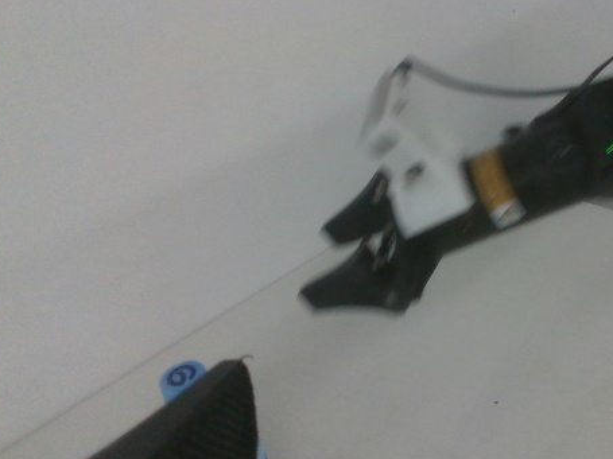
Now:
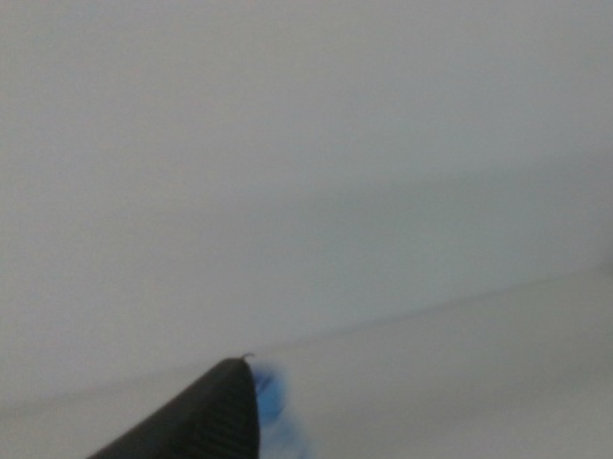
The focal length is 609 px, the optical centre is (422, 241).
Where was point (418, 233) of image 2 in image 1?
[297, 187]
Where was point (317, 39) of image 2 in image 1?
[144, 56]
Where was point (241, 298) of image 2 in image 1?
[161, 292]
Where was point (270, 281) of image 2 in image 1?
[181, 271]
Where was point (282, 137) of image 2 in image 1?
[145, 150]
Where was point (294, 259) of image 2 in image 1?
[195, 245]
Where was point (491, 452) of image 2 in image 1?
[404, 348]
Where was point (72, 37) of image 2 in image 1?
out of view
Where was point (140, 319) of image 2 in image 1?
[80, 339]
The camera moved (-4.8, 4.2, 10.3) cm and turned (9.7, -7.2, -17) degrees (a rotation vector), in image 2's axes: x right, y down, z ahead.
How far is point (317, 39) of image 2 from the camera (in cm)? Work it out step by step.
Match in image 1: (144, 56)
Lens distortion: small
Corrected for the turn = (144, 56) rotated by (-9.7, 7.2, 17) degrees = (286, 113)
Parallax in y = 113 − 39 = 74 px
Pixels from centre = 113 − 241 = -128 px
Depth = (focal length × move down − pixels from centre × move ahead) ÷ parallax = (609 × 4.2 − (-128) × 10.3) ÷ 74 = (2557.8 − (-1318.4)) ÷ 74 = 3876.2 ÷ 74 = 52.4 cm
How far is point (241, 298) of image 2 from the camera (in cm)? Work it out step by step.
Match in image 1: (161, 292)
Lens distortion: small
Corrected for the turn = (161, 292) rotated by (-9.7, 7.2, 17) degrees = (225, 326)
Parallax in y = 326 − 298 = 28 px
Pixels from centre = 326 − 241 = 85 px
Depth = (focal length × move down − pixels from centre × move ahead) ÷ parallax = (609 × 4.2 − 85 × 10.3) ÷ 28 = (2557.8 − 875.5) ÷ 28 = 1682.3 ÷ 28 = 60.1 cm
